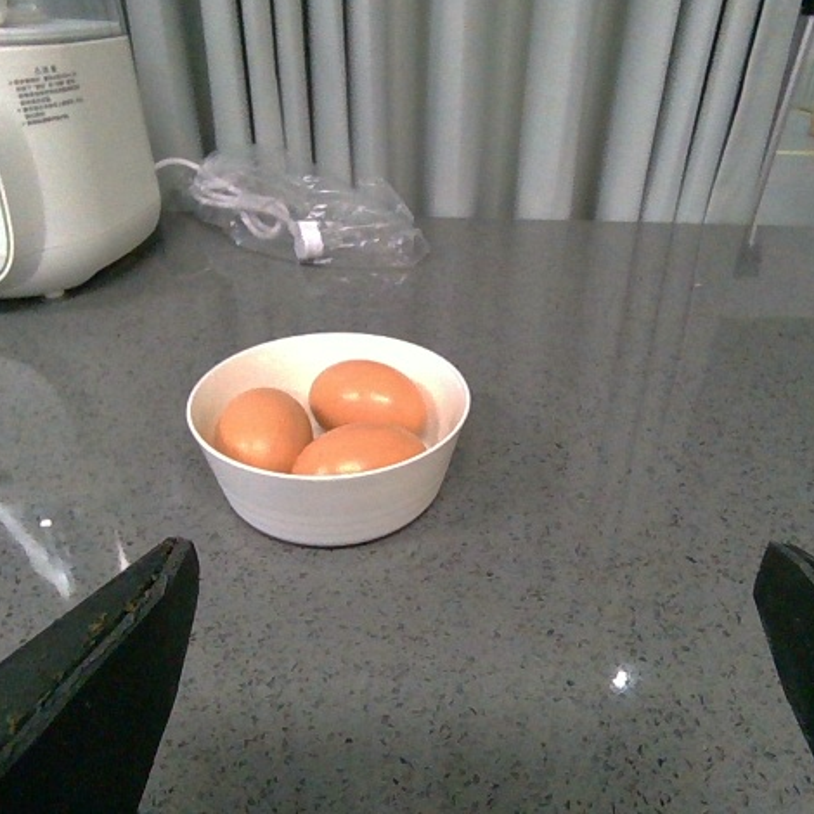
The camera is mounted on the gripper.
Measure the width of the white bowl from the image. [m] Just the number.
Answer:
0.107
Checking: how far is the white bowl from my camera right now, in m? Just the number.
Answer:
0.260
